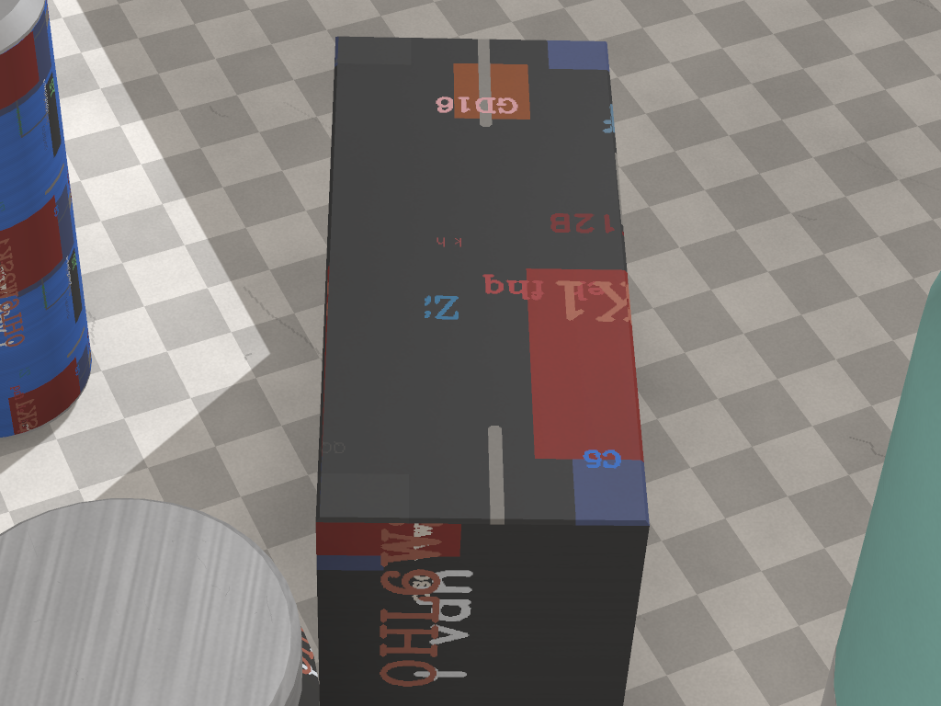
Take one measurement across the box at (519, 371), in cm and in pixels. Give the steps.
Actual span ~ 6.9 cm
Edge pixels: (322, 371), (635, 371)
Span in pixels = 635 - 322 = 313 px
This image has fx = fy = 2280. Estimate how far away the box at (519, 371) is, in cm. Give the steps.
Depth = focal length * actual span / span in pixels = 2280 * 6.9 / 313 = 50.3 cm
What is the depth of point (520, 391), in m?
0.497
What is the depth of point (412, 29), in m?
0.732
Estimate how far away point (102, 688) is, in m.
0.433
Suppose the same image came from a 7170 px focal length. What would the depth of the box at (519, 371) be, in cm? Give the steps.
Depth = focal length * actual span / span in pixels = 7170 * 6.9 / 313 = 158.1 cm
